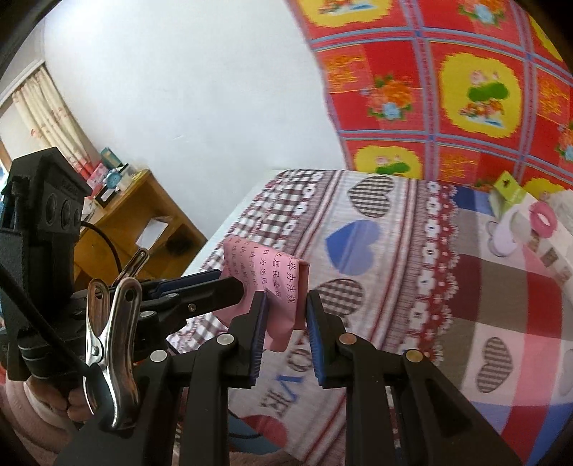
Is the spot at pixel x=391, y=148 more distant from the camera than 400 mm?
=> No.
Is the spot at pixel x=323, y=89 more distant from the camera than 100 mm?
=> Yes.
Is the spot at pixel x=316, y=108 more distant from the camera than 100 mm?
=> Yes.
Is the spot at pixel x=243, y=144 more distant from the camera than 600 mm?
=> No.
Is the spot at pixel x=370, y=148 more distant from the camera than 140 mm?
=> Yes.
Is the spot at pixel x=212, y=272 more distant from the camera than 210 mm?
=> No.
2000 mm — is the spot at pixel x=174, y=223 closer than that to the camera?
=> Yes.
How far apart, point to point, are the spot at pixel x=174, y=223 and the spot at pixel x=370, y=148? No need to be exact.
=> 1145 mm.
